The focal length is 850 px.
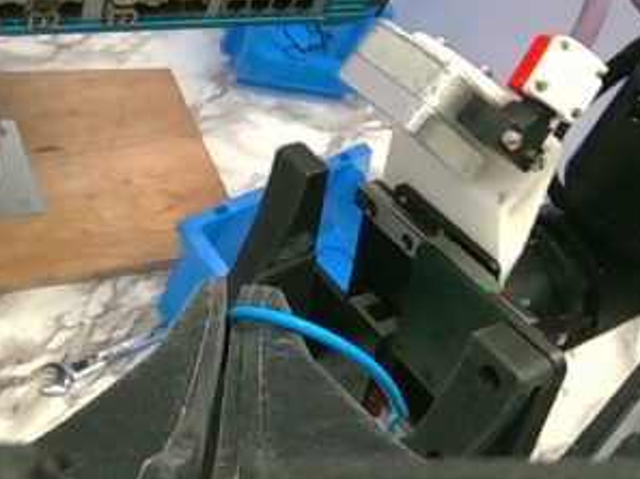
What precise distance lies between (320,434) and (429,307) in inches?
7.50

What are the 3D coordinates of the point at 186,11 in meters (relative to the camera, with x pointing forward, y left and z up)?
(0.440, 0.071, 0.121)

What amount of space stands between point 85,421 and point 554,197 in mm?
257

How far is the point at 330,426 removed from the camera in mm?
85

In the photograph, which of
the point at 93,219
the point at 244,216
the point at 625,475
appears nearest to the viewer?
the point at 625,475

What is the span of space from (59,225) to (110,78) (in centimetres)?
18.7

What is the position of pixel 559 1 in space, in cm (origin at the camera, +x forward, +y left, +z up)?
(89.8, -25.3, 25.4)

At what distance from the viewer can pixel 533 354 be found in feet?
0.771

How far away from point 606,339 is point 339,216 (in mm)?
311

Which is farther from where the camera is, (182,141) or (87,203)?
(182,141)

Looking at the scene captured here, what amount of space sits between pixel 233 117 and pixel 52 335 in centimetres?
31.5

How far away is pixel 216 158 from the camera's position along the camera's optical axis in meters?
0.799

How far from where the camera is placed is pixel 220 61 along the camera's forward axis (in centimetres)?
88.8

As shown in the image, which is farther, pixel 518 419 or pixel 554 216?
pixel 554 216

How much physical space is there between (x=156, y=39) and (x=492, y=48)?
0.383 meters

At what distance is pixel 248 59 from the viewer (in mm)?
836

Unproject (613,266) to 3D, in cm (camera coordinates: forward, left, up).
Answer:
(31.1, -10.6, -0.9)

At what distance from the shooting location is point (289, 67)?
0.854 metres

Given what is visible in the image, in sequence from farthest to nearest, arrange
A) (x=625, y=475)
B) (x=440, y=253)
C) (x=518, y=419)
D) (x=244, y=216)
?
(x=244, y=216) > (x=440, y=253) > (x=518, y=419) > (x=625, y=475)

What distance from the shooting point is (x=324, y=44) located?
3.177 feet

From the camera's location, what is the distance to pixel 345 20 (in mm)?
495

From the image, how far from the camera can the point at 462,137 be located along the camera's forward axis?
242 millimetres

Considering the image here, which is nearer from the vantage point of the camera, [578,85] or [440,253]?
[578,85]
